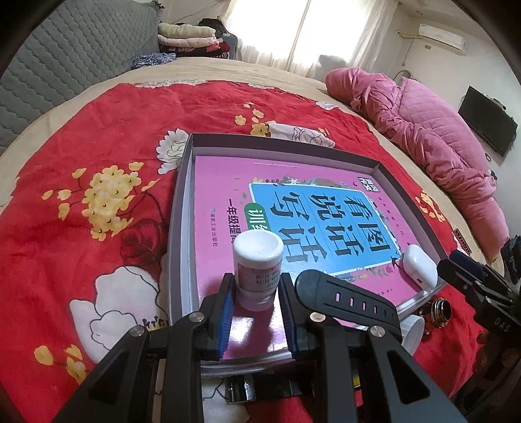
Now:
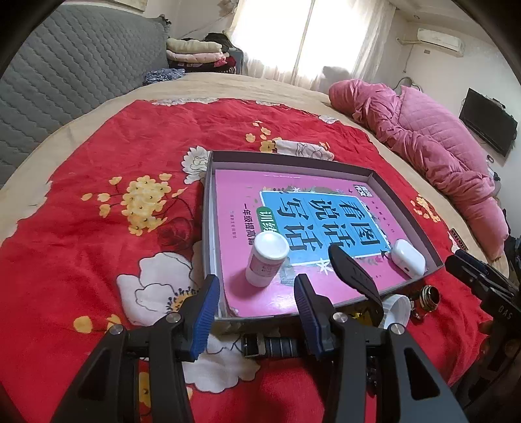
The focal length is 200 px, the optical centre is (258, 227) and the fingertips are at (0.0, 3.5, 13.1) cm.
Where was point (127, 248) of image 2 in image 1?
[85, 261]
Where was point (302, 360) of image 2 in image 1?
[299, 400]
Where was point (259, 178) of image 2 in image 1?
[249, 167]
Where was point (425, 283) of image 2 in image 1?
[437, 296]
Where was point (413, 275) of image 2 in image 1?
[425, 286]
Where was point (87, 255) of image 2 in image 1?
[44, 271]
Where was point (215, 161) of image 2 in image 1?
[196, 145]
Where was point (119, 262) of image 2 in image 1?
[73, 281]
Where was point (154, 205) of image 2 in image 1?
[120, 202]
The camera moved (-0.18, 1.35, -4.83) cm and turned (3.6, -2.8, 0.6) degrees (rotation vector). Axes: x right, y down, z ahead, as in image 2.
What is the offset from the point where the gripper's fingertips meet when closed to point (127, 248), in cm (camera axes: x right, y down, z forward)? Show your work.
Match in image 1: (85, 261)
Lens distortion: too large to triangulate
Depth by eye ≈ 16.0 cm
Right of the camera ≈ -12.4 cm
Down from the camera ≈ 2.0 cm
From the fingertips = (right, down, depth) - fingertips = (-12.4, 2.0, 16.0) - (0.0, 3.5, 13.1) = (-12.4, -1.5, 2.9) cm
Between the fingers? no
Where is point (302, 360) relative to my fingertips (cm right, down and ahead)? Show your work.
Match in image 1: (299, 400)
Lens distortion: too large to triangulate
Depth by eye ≈ 13.1 cm
Right of the camera ≈ 3.5 cm
Down from the camera ≈ 10.6 cm
From the fingertips = (right, down, depth) - fingertips = (3.5, 10.6, 13.1) - (0.0, 3.5, 13.1) = (3.5, 7.1, 0.0) cm
Between the fingers? no
